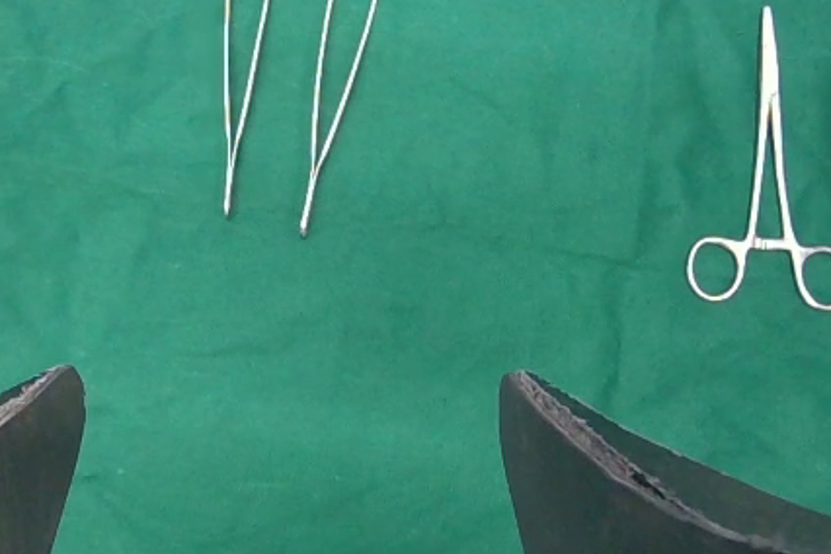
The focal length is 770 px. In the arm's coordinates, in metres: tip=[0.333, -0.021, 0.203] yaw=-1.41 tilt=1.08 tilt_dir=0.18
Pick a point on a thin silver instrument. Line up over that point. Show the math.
Thin silver instrument: pixel (771, 88)
Spot straight below the gripper: (325, 419)
Offset right in the picture ≈ 0.202 m
Offset up in the picture ≈ 0.150 m
Picture right, in the arm's axes = (cos(yaw), sin(yaw)) = (cos(-1.41), sin(-1.41)) = (0.160, -0.987)
Picture up, in the arm's axes = (-sin(yaw), cos(yaw)) = (0.987, 0.160)
Move = offset right × picture right + offset up × picture up = 0.202 × (0.160, -0.987) + 0.150 × (0.987, 0.160) = (0.180, -0.175) m
Goal = tip + move = (0.333, -0.021) + (0.180, -0.175) = (0.513, -0.196) m
Length of the move = √(0.180² + (-0.175)²) = 0.251 m
Lined up already (within 0.02 m)? 0.251 ≥ 0.02, so no
